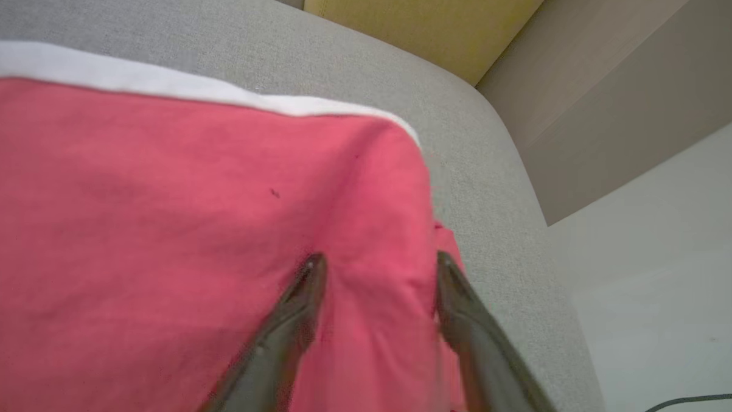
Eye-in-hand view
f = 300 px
(1) Distance between the surface at <272, 86> and the surface at <390, 98> please
Solution: About 4.7 inches
(2) For the surface at <447, 13> and the surface at <272, 86>, whose distance to the camera is larger?
Solution: The surface at <447, 13>
(3) Judging from the image, how far is the surface at <160, 18> from the surface at <349, 22>?
Solution: About 10.0 inches
